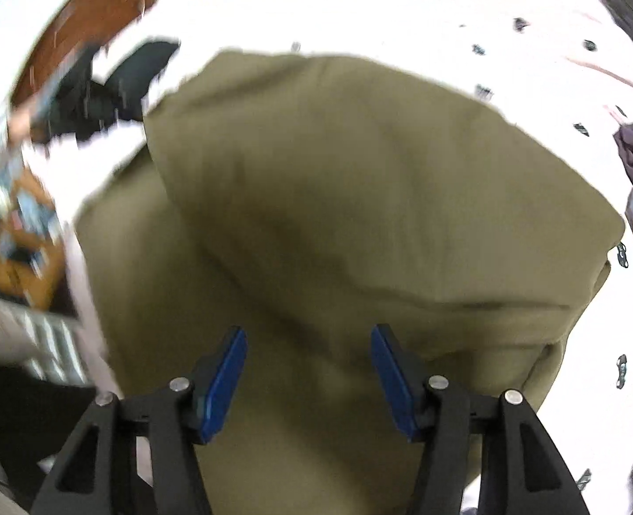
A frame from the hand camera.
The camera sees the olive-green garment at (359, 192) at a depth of 8.0 inches.
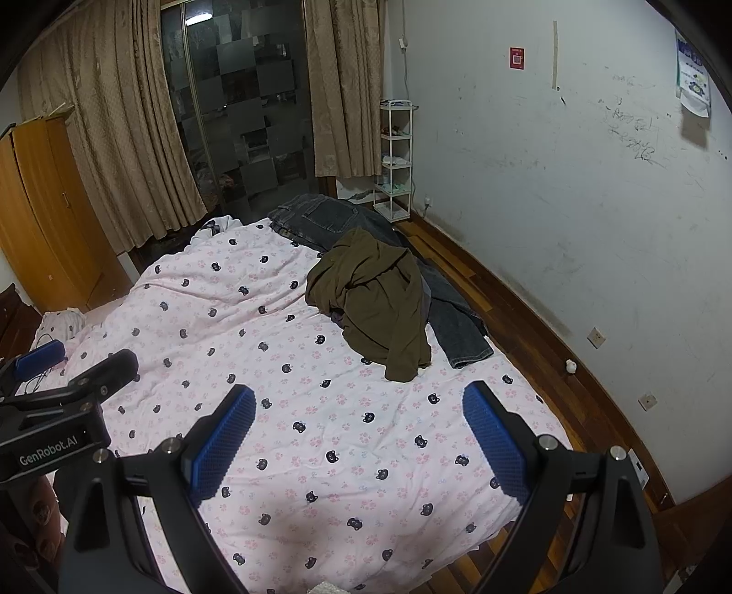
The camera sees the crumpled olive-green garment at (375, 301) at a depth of 31.6 inches.
